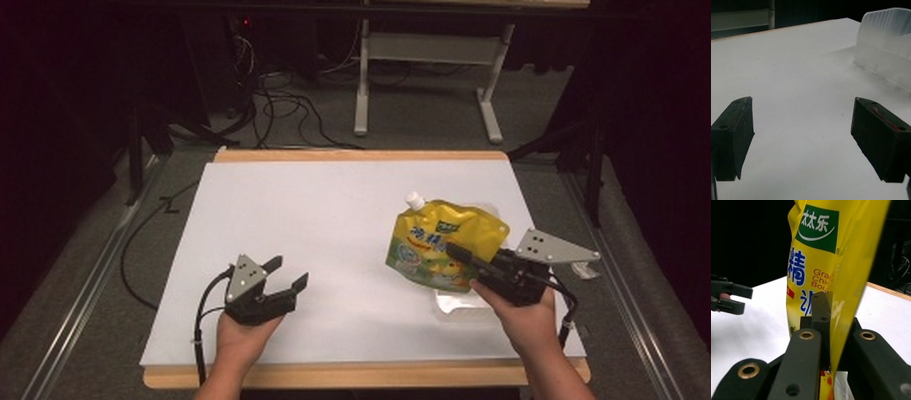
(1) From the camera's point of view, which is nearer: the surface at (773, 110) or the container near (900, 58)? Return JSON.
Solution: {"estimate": "surface at (773, 110)"}
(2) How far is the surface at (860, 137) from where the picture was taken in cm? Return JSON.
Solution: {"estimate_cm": 10.0}
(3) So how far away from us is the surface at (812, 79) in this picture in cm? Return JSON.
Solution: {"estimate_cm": 32.3}
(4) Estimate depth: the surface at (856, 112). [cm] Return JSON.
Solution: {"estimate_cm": 10.3}
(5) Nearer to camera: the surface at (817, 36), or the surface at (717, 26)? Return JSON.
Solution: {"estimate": "surface at (817, 36)"}
